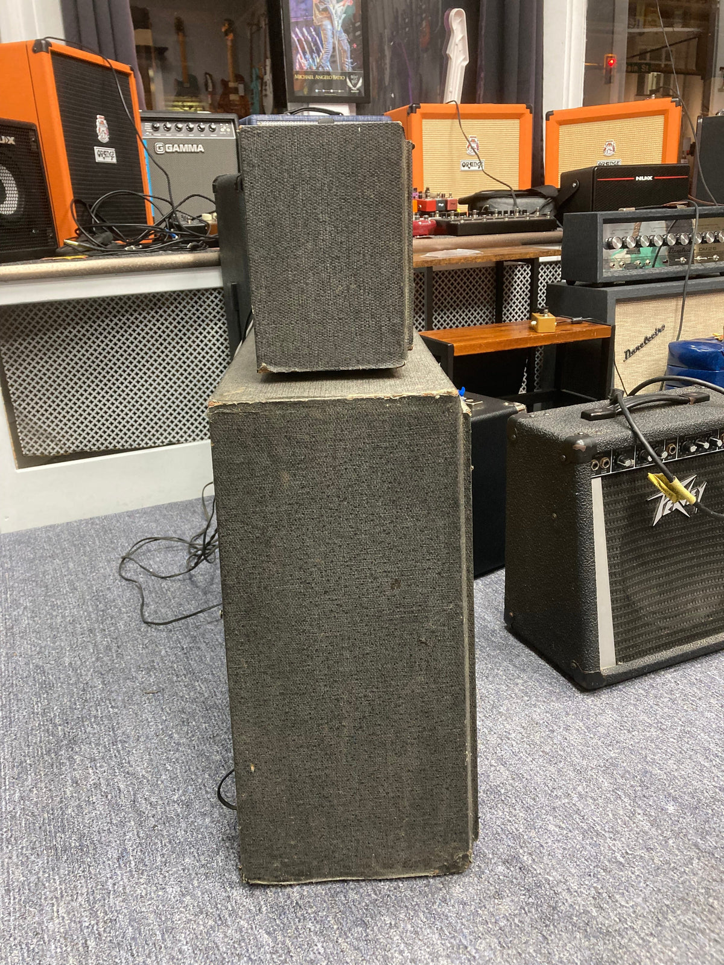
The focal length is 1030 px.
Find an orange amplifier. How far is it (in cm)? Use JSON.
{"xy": [455, 151], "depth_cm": 382.0}
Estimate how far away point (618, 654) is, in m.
2.283
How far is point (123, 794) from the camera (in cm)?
208.7
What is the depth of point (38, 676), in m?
2.409
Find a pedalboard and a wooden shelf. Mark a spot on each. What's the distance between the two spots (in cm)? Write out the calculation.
Pedalboard: pixel (496, 223), depth ≈ 337.7 cm
Wooden shelf: pixel (514, 335), depth ≈ 298.8 cm
Offset across the image ≈ 42.1 cm
Depth offset = 337.7 − 298.8 = 38.9 cm
Distance = √(offset across the image² + depth offset²) = √(42.1² + 38.9²) = 57.3 cm
